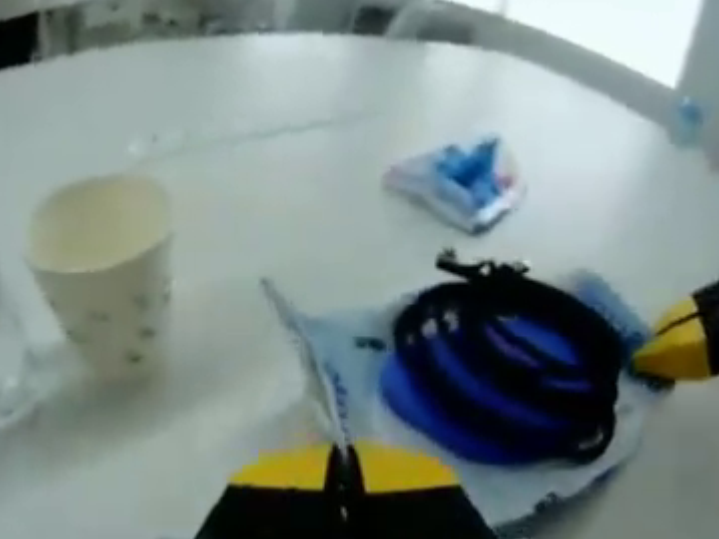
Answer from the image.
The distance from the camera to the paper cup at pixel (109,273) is 0.129m.
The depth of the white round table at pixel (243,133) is 0.419m.
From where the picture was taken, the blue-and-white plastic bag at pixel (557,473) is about 0.152m away.
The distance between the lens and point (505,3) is 2.082m.
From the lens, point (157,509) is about 0.135m away.
